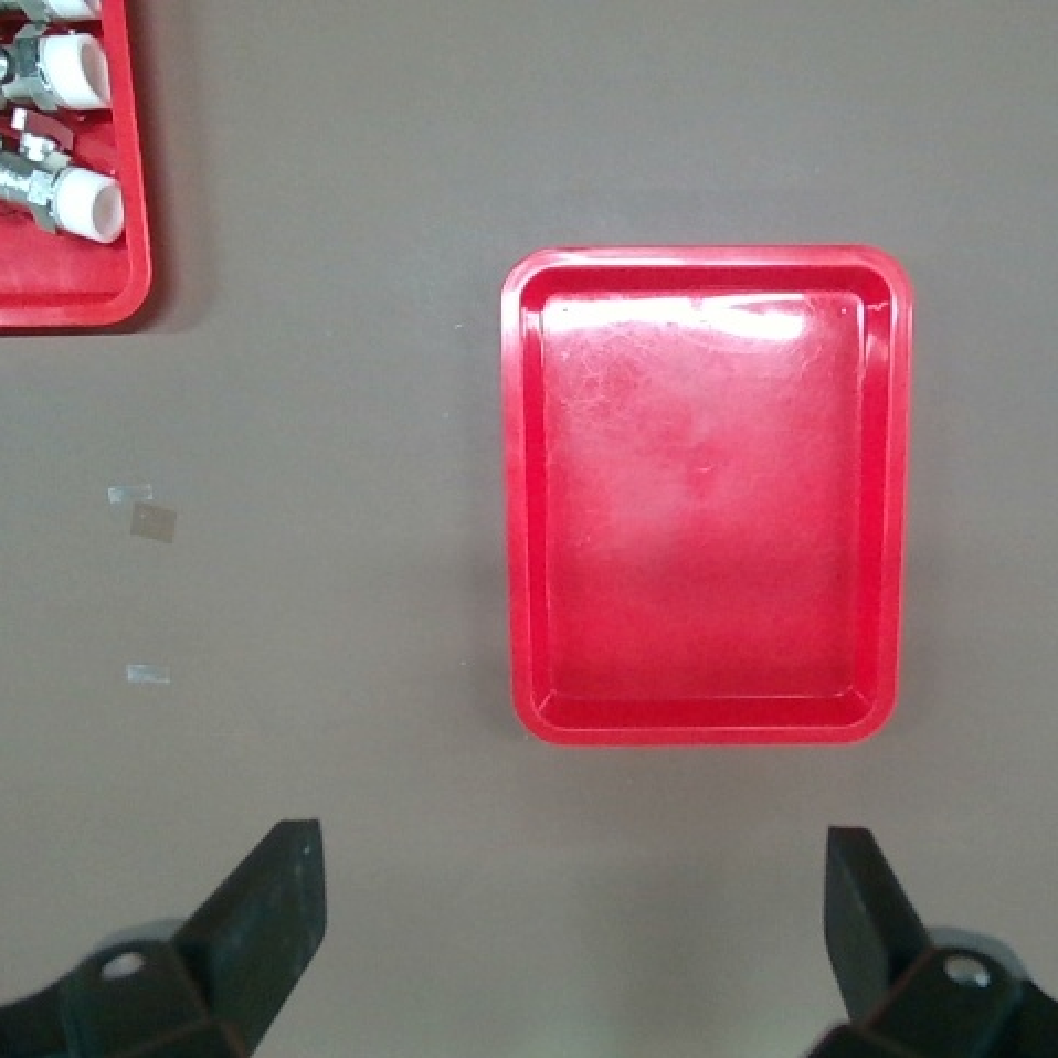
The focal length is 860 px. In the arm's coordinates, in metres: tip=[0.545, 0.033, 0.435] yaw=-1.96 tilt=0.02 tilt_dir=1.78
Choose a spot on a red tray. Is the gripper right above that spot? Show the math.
Red tray: pixel (701, 495)
Where the gripper would land: (626, 540)
Offset right in the picture ~ 0.052 m
Offset up in the picture ~ 0.031 m
Picture right, in the arm's axes = (cos(yaw), sin(yaw)) = (cos(-1.96), sin(-1.96)) = (-0.379, -0.925)
Picture up, in the arm's axes = (-sin(yaw), cos(yaw)) = (0.925, -0.379)
Move = offset right * picture right + offset up * picture up = 0.052 * (-0.379, -0.925) + 0.031 * (0.925, -0.379) = (0.009, -0.060) m
Goal = tip + move = (0.545, 0.033) + (0.009, -0.060) = (0.554, -0.027) m
Distance to move = sqrt(0.009**2 + (-0.060)**2) = 0.061 m
Lined up (within 0.02 m)? 0.061 >= 0.02, so no
